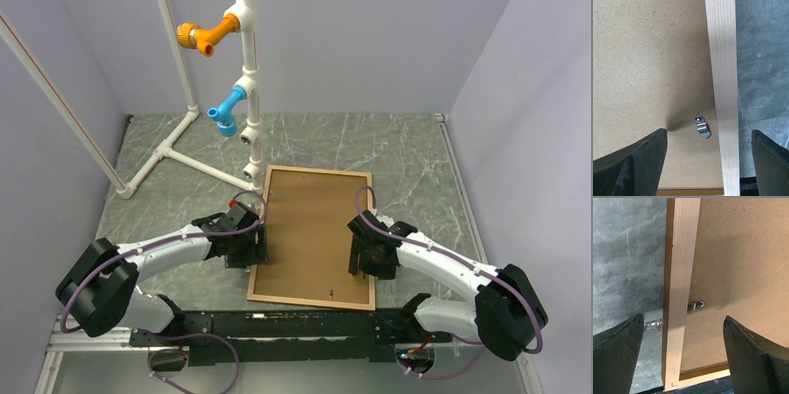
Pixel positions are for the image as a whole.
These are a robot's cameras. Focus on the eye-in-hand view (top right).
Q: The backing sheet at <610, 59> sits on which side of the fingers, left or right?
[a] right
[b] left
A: [b]
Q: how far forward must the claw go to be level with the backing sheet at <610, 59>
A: 2.2 cm.
